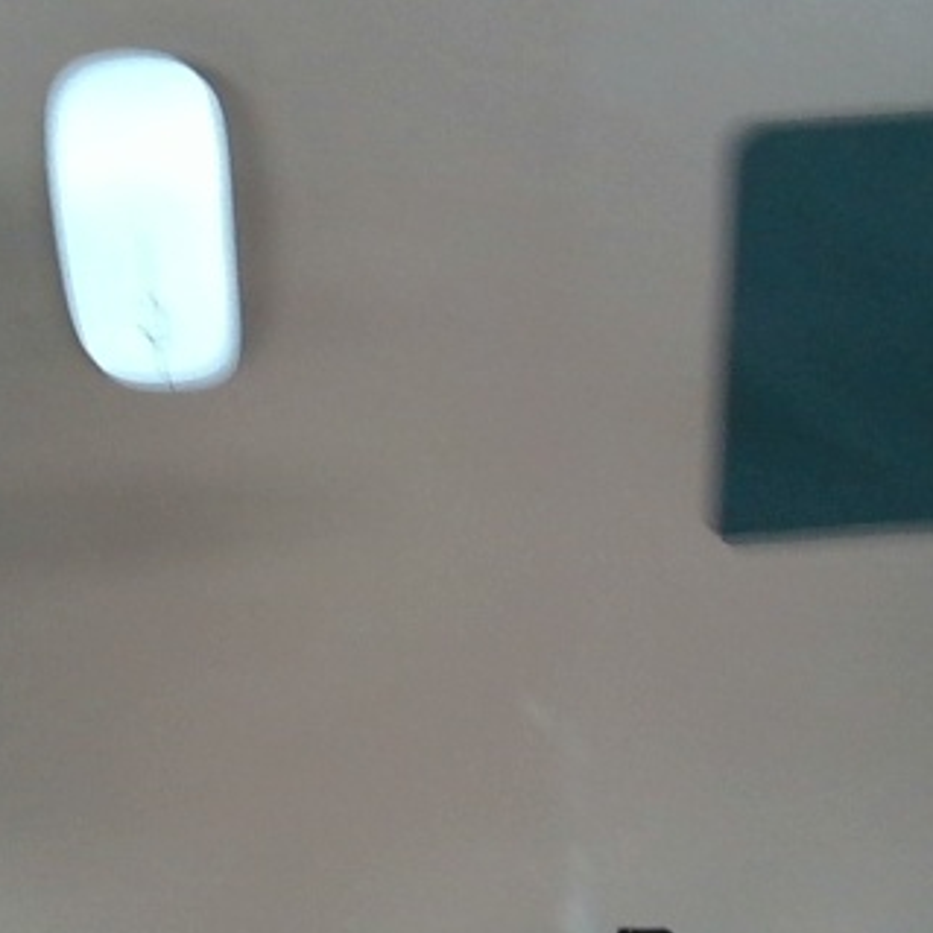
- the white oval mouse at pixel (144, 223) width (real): 6.5 centimetres
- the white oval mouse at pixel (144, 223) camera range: 40.1 centimetres
